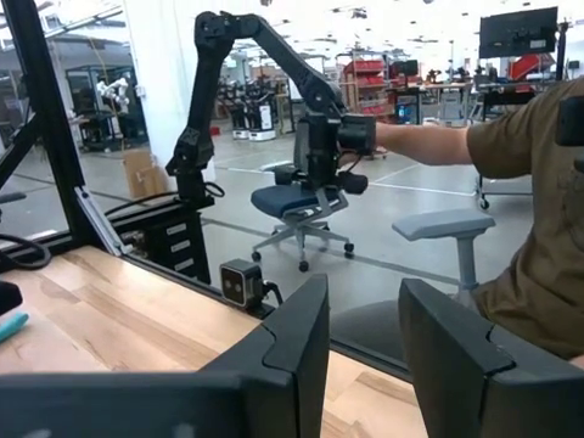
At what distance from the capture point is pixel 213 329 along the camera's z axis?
456mm

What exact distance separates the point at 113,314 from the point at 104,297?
0.061m

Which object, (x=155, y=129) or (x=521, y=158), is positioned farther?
(x=155, y=129)

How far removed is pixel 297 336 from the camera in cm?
7.0

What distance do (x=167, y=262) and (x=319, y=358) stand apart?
2.954 ft

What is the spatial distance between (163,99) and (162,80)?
0.157 meters

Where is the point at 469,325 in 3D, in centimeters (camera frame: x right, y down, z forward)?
(3.4, 2.0, 7.1)

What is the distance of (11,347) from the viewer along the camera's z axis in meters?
0.470

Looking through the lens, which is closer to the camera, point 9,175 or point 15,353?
point 15,353

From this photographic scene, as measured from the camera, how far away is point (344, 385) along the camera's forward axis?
1.131 feet

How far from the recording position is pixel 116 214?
2.963ft

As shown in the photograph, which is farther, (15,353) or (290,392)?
(15,353)

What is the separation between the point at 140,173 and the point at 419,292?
3.695 m

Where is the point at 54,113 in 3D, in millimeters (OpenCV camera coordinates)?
(-411, -183, 723)

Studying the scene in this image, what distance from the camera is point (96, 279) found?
630 millimetres

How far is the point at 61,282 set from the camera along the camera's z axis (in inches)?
24.96

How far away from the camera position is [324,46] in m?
4.293
